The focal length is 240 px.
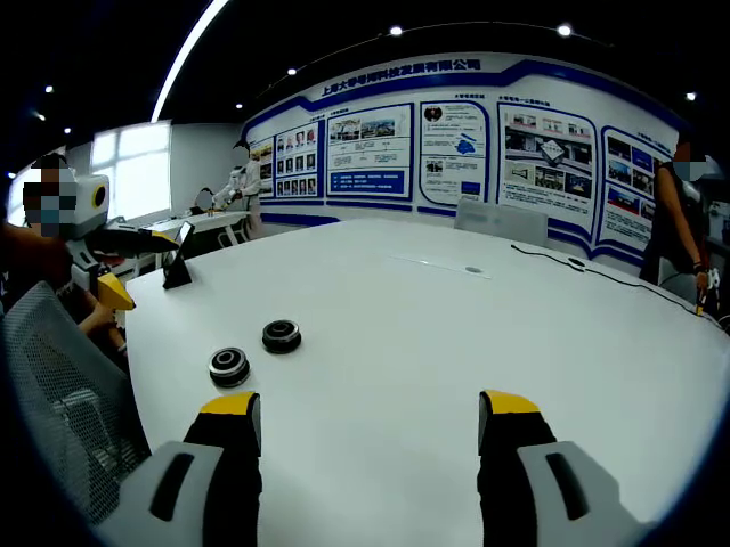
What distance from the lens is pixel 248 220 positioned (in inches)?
82.79

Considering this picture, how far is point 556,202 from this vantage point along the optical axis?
59.92 inches

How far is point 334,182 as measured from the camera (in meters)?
2.77

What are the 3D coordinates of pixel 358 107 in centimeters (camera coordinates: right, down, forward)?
(-12.5, -197.9, 221.5)

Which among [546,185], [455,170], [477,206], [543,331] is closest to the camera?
[543,331]

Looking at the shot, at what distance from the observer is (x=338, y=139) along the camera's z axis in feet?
8.26

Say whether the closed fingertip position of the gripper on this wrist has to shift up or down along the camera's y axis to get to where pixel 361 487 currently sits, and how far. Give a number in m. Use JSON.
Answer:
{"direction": "down", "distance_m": 0.069}

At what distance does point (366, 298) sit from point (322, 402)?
8.26 inches

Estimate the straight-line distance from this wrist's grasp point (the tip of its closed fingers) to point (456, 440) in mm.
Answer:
87

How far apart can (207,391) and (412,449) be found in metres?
0.19

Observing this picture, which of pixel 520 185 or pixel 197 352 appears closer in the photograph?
pixel 197 352

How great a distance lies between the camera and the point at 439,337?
0.28 meters

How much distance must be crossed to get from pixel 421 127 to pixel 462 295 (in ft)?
7.29

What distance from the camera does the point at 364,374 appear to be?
0.22 meters

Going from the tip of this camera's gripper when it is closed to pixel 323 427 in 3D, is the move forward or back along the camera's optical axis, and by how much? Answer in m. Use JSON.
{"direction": "forward", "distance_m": 0.033}

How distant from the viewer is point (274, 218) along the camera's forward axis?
3.62 meters

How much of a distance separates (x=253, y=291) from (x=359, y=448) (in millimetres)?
329

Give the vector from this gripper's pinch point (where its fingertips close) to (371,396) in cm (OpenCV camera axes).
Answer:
(-0.3, 3.7, 6.7)

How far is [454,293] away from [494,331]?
0.12 metres

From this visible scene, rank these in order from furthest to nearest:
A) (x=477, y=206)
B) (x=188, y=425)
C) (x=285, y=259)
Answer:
(x=477, y=206) → (x=285, y=259) → (x=188, y=425)

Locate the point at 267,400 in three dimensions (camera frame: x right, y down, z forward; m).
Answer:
(-0.089, 0.103, 0.178)

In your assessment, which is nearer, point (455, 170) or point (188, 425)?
point (188, 425)

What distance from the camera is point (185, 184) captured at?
2904 millimetres

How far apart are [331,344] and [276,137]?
12.721ft

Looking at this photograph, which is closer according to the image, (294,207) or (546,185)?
(546,185)

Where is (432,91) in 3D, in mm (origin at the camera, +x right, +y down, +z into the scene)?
(609, -1841, 1735)

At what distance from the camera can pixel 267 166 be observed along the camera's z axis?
3.34 m
